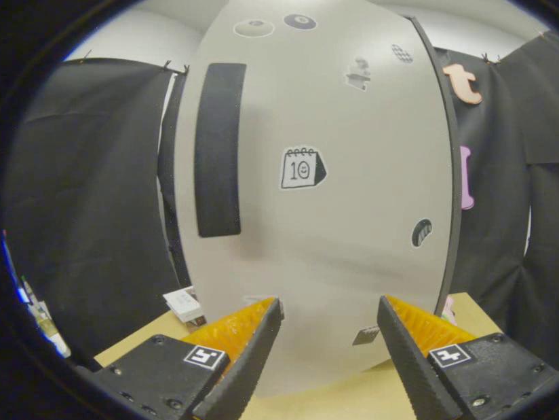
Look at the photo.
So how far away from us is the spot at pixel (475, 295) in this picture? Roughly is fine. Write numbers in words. Sixty-eight centimetres.
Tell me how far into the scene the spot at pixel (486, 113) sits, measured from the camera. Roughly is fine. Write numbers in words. Fifty-six centimetres.
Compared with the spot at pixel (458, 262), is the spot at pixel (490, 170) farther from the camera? No.
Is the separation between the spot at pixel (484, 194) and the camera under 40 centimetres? No.
